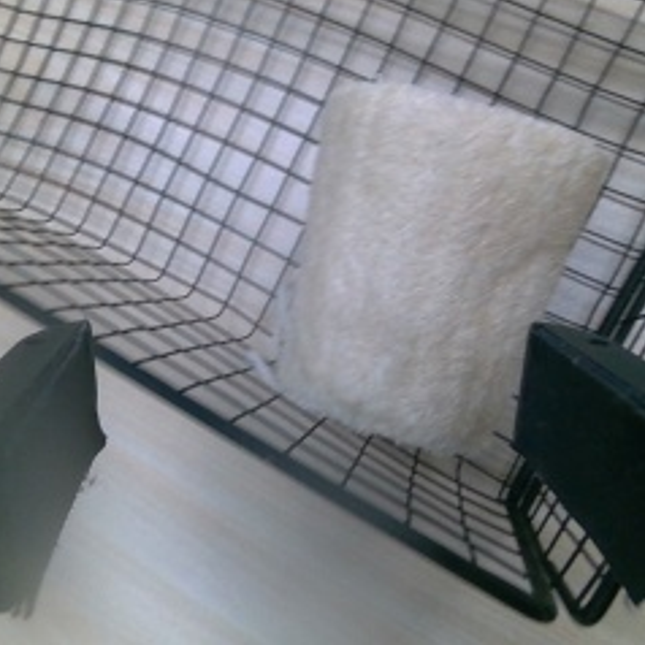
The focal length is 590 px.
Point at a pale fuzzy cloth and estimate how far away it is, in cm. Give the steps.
Pixel: (456, 191)
Opposite edges: (381, 434), (476, 103)
Size in pixels = √((476 - 381)² + (434 - 103)²) = 344 px
Real size ≈ 7.1 cm
Distance = focal length × real size / size in pixels = 590 × 7.1 / 344 = 12.2 cm
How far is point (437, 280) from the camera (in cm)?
12.2
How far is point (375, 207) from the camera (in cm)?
12.5
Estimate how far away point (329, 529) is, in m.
0.19
